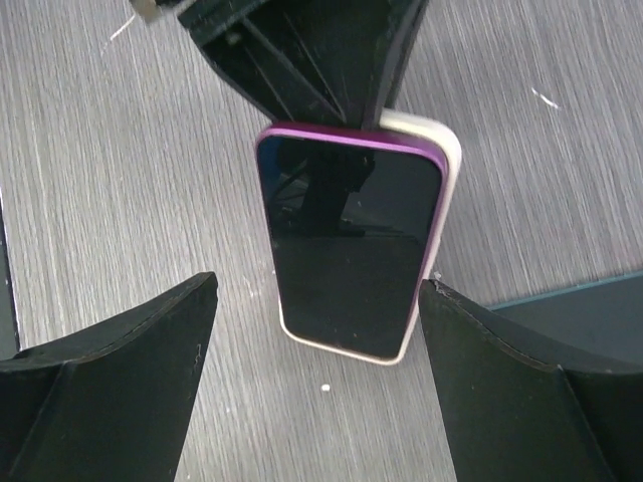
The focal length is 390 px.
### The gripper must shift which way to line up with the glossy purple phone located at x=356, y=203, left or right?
Right, no doubt.

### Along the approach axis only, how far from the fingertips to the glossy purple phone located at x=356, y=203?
Looks like 24 mm.

